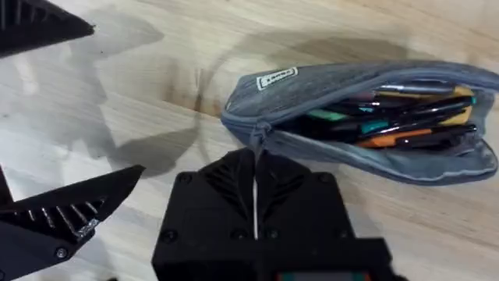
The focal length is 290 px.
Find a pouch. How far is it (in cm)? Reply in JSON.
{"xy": [274, 96], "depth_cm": 21.7}
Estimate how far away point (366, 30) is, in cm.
27.8
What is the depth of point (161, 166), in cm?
32.7
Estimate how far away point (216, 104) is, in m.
0.306
